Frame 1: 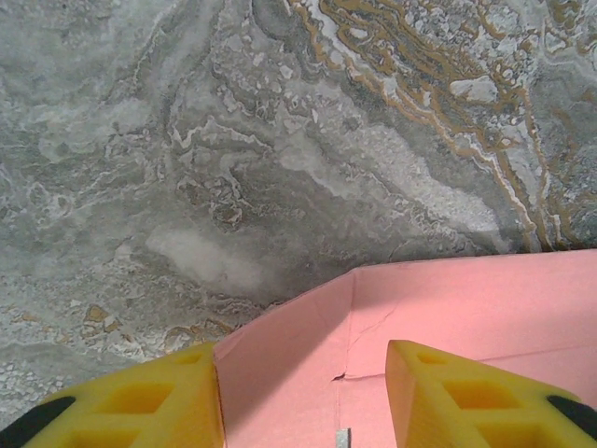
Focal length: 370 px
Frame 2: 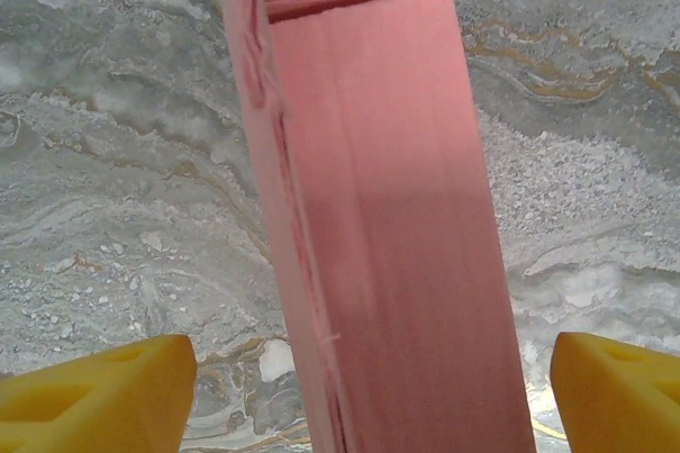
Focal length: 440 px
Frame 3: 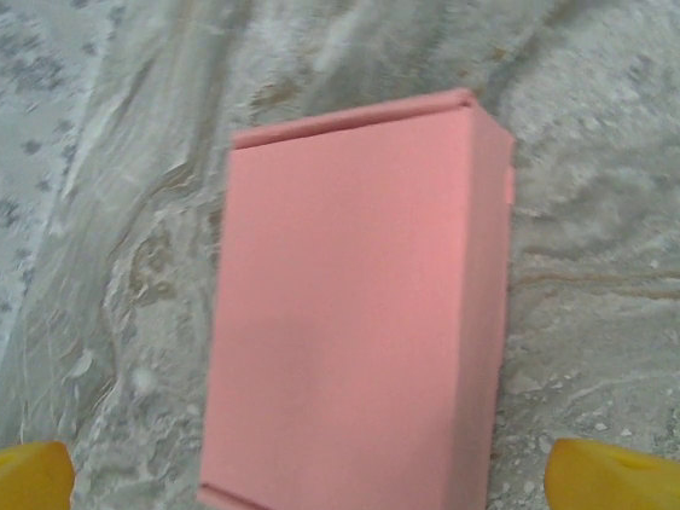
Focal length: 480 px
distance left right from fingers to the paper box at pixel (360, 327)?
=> right: 18 mm
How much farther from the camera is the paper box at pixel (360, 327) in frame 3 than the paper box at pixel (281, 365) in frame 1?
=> 47 mm
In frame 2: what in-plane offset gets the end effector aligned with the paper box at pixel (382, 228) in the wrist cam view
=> right: 2 mm and up: 32 mm
